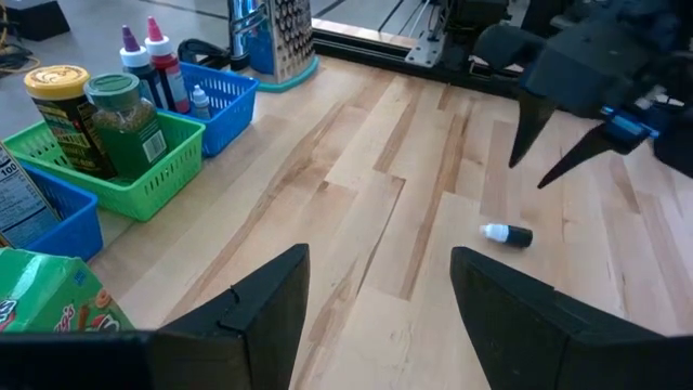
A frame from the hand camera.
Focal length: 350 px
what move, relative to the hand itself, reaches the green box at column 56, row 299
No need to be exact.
Left 14 cm, then down 4 cm, then forward 4 cm

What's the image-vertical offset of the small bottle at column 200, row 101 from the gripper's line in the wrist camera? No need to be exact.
Up 2 cm

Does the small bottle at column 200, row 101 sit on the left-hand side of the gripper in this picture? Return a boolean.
True

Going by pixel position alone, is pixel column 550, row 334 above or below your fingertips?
Below

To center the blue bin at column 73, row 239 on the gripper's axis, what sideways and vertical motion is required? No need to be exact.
Left 23 cm, then down 7 cm

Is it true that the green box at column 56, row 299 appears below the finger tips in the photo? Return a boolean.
True

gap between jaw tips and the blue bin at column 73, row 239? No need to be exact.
28 cm

